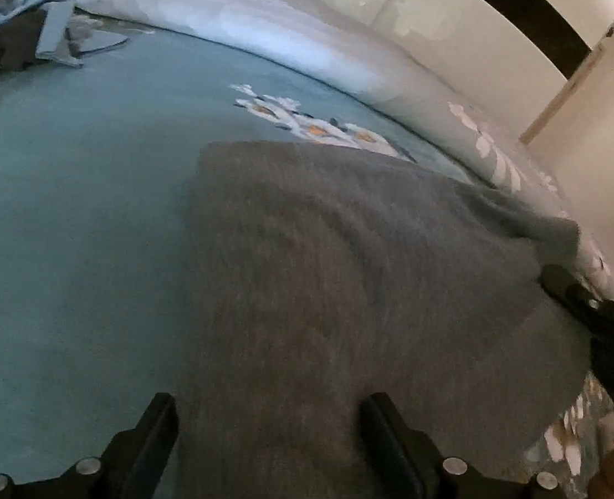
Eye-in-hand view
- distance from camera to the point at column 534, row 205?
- 0.57 m
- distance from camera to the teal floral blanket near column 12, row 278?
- 0.12 m
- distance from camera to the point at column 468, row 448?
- 0.12 m
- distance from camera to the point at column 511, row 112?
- 1.57 m
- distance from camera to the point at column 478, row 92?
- 1.56 m
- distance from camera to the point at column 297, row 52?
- 0.47 m
